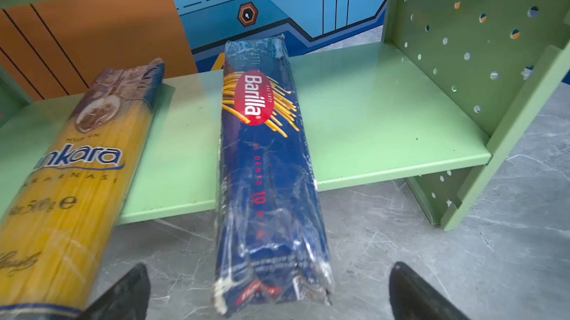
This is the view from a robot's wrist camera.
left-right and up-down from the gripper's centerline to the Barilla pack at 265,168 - left: 0.1 cm, up: 0.6 cm
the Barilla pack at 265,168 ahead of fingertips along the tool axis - 6.2 cm
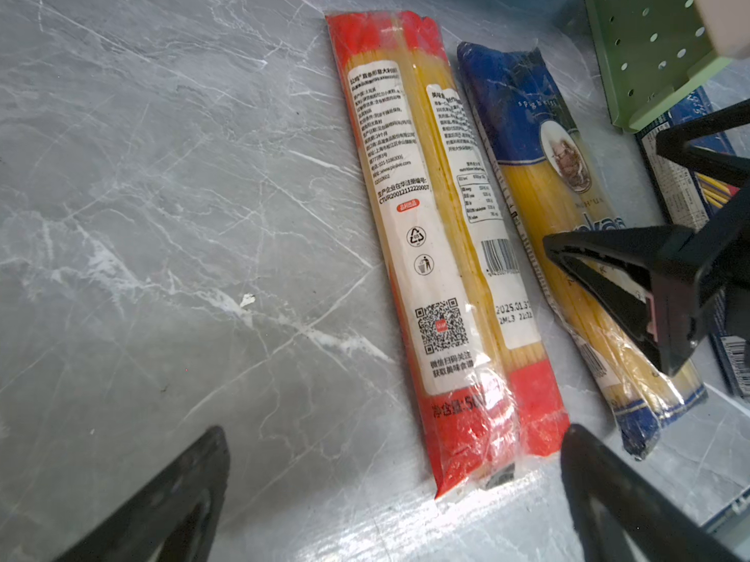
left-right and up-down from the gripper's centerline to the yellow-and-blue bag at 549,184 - right: 10.6 cm, up: 2.2 cm
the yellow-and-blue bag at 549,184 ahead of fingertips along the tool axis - 16.2 cm
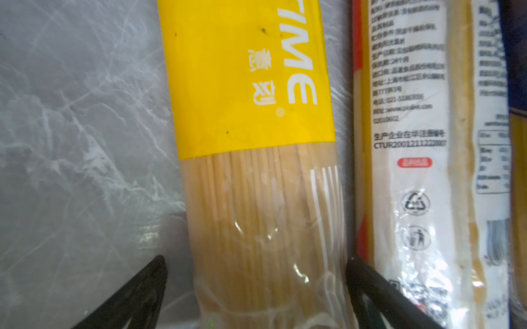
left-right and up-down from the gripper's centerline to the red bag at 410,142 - right: 7.3 cm, up: 5.6 cm
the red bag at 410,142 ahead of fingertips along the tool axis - 1.9 cm
